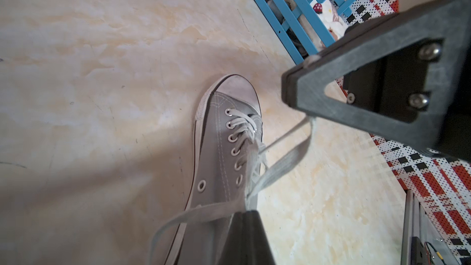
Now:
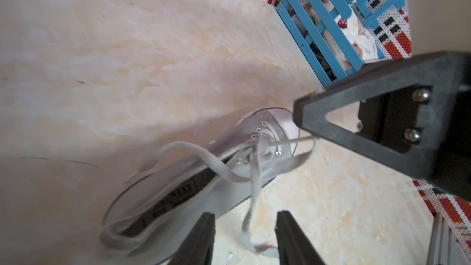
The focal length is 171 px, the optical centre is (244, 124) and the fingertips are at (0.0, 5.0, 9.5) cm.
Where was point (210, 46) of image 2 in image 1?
[178, 26]
